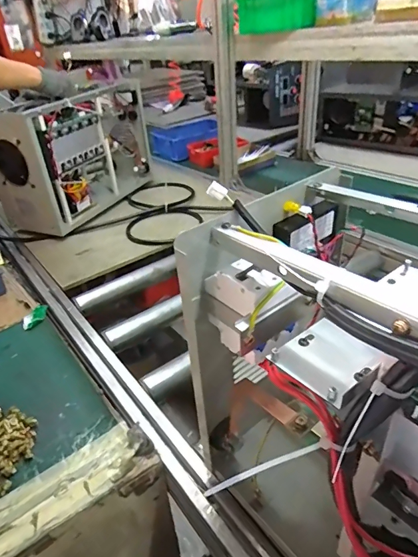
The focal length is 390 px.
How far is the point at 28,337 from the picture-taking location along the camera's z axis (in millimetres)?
679

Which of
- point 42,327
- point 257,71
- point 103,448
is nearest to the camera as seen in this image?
point 103,448

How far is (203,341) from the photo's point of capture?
0.376m

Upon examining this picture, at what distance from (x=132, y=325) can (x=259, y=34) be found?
30.68 inches

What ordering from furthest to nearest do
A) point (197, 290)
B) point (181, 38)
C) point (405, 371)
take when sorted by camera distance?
point (181, 38) → point (197, 290) → point (405, 371)

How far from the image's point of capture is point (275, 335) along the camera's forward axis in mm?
325

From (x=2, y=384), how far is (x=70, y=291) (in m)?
0.301

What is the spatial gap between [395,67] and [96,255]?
1174 millimetres

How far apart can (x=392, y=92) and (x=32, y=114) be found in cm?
118.3

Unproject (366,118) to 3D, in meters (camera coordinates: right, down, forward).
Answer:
(0.588, -0.597, 1.550)

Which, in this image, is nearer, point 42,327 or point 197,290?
point 197,290

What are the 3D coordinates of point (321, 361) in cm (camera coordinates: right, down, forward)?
(8.0, 6.0, 28.7)

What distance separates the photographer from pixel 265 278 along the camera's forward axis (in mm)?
304

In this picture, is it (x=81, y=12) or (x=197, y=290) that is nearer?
(x=197, y=290)

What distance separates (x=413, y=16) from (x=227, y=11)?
484 mm

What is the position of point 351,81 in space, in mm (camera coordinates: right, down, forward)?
(516, -718, 1511)

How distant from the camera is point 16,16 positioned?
2105 millimetres

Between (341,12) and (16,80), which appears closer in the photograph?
(341,12)

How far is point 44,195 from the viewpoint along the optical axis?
101.5cm

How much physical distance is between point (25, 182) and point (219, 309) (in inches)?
33.19

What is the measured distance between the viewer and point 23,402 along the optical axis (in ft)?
1.803

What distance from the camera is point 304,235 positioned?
0.370m

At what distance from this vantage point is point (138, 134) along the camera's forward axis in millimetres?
1330
